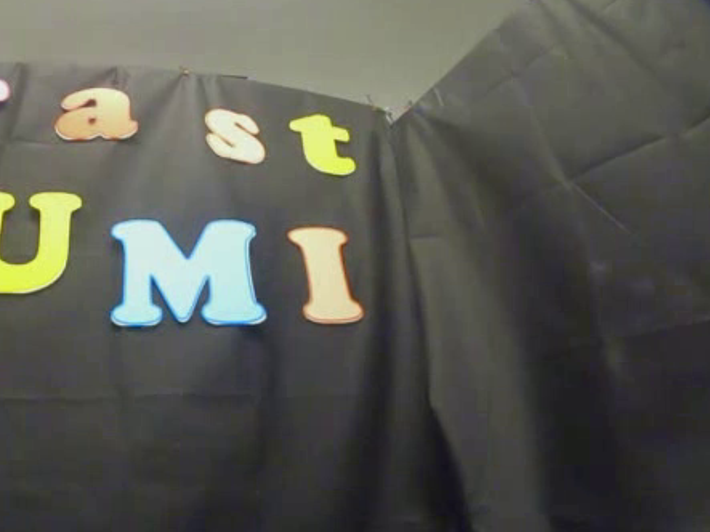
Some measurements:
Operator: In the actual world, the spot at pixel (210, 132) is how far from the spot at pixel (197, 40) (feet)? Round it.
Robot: 4
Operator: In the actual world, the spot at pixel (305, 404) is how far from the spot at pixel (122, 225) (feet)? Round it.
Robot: 2
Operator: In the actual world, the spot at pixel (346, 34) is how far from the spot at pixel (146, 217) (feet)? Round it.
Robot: 6
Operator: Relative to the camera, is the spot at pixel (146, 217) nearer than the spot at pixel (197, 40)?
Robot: yes
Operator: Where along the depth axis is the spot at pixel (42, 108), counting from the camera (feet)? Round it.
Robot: 4
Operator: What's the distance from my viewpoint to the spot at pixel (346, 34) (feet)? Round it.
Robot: 8
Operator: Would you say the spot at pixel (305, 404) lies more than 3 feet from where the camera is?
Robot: yes
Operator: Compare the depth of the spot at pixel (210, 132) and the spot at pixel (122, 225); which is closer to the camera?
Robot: spot at pixel (122, 225)
